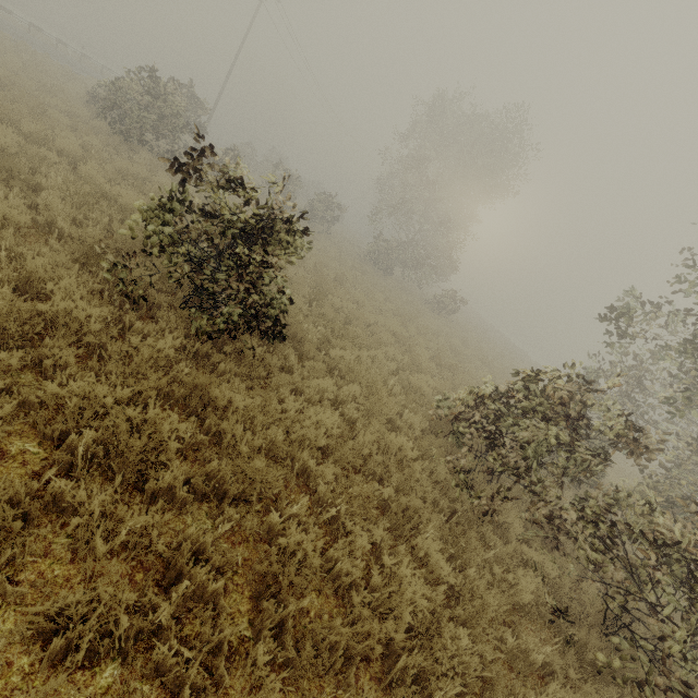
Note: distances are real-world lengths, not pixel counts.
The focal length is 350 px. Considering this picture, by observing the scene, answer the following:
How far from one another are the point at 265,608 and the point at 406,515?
2464 millimetres

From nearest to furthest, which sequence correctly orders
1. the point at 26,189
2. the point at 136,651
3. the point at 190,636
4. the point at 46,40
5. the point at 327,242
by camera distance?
the point at 136,651 → the point at 190,636 → the point at 26,189 → the point at 327,242 → the point at 46,40

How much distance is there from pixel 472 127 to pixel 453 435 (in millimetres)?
23931

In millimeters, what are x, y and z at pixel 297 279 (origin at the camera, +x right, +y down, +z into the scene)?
(-1653, -2209, 11133)

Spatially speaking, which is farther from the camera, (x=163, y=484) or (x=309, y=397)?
(x=309, y=397)

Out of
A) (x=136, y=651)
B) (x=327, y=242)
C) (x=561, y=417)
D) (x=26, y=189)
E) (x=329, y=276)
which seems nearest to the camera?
(x=136, y=651)

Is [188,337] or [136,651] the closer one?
[136,651]

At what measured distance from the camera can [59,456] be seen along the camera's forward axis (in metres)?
3.02

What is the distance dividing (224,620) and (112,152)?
14679 mm

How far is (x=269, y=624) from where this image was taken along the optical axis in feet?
9.59

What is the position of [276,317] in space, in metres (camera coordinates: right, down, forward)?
(-1.14, -0.49, 5.50)

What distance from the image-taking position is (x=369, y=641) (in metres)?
2.75

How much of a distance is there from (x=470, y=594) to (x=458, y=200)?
29544 mm

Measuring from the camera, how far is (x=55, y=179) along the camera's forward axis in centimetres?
701

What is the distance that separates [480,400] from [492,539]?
8.96 ft

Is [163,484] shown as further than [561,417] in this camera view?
No

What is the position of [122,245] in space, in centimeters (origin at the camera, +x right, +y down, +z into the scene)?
(-411, -187, 634)

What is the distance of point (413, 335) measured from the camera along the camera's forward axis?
50.2 feet

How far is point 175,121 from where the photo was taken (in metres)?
14.1

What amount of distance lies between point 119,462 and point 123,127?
49.3ft

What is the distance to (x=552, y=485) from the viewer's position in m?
5.21

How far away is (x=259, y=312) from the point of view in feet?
17.9

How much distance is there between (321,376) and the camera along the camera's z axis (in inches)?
266
